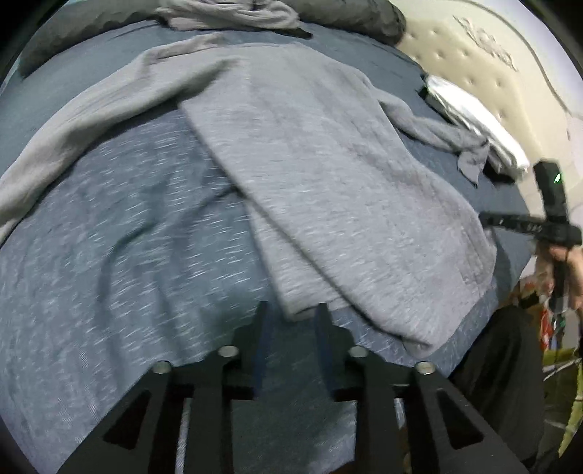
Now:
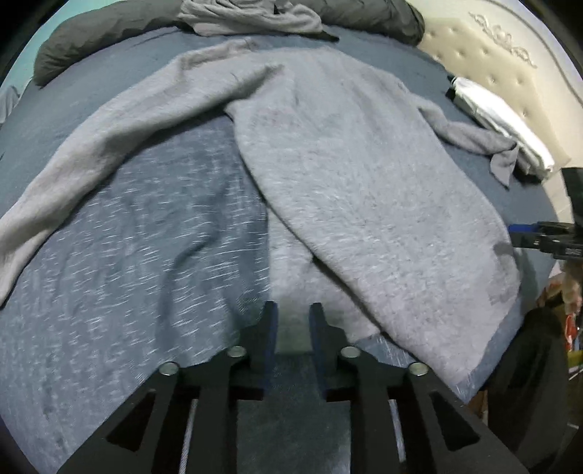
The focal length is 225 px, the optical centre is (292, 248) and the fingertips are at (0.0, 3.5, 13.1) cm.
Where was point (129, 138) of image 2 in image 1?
[88, 131]
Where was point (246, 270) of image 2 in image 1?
[176, 256]
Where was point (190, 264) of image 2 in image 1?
[127, 249]
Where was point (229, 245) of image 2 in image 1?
[162, 231]
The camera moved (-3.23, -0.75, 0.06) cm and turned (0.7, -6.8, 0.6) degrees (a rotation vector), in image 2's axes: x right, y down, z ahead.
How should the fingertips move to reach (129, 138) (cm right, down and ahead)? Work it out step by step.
Same point in image 1: (88, 131)
Lens distortion: too large to triangulate
Depth ≈ 16.4 cm
Right of the camera ≈ -16.8 cm
Down from the camera ≈ -11.3 cm
From the fingertips = (right, down, depth) - fingertips = (-16.8, -11.3, 16.4) - (0.0, 3.5, 13.1) = (-16.8, -14.8, 3.3) cm
If I closed now, would that point be between the fingertips? no
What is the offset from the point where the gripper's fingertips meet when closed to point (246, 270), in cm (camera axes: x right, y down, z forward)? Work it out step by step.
Same point in image 1: (176, 256)
Lens distortion: too large to triangulate
Depth ≈ 15.5 cm
Right of the camera ≈ -3.3 cm
Down from the camera ≈ 1.6 cm
From the fingertips = (right, down, depth) - fingertips = (-3.3, 1.6, 15.5) - (0.0, 3.5, 13.1) = (-3.3, -1.9, 2.4) cm
If I closed now, would that point be between the fingertips? no
